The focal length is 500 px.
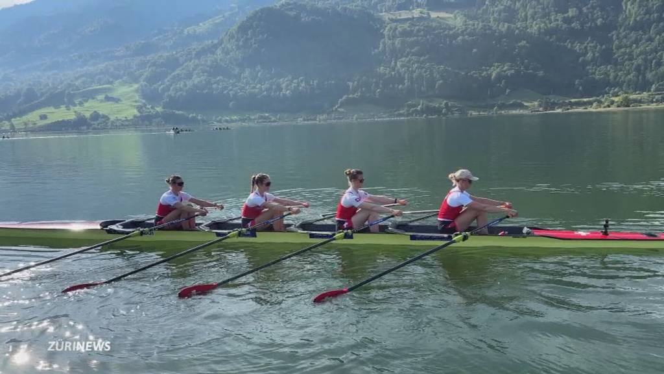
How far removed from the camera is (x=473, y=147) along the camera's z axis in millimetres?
53375

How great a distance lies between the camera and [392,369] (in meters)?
8.34

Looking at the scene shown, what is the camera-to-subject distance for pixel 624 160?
3488cm

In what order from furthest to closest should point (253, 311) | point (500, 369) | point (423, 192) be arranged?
point (423, 192) → point (253, 311) → point (500, 369)

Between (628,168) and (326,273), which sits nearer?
(326,273)

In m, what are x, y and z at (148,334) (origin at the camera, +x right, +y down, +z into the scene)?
(-3.62, 2.90, 9.87)

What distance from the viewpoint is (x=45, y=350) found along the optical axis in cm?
941

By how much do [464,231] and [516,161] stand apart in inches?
1029

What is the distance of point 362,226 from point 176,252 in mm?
5852

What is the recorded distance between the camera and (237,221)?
56.6 feet

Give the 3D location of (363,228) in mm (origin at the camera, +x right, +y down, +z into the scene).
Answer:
(920, 1223, 14594)

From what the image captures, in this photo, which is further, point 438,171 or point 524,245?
point 438,171

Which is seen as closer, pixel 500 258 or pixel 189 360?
pixel 189 360

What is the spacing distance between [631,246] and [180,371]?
11.2 metres

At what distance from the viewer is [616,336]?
891 cm

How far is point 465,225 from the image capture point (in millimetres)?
13859

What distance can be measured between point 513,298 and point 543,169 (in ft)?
80.7

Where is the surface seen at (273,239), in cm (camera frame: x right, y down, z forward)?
(-179, 161, 1524)

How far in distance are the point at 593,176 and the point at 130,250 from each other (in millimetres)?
25092

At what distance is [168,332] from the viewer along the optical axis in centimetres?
991

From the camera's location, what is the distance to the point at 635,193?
22.9 m

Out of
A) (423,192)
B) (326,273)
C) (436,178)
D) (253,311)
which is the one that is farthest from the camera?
(436,178)

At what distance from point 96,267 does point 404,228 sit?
9.09 m
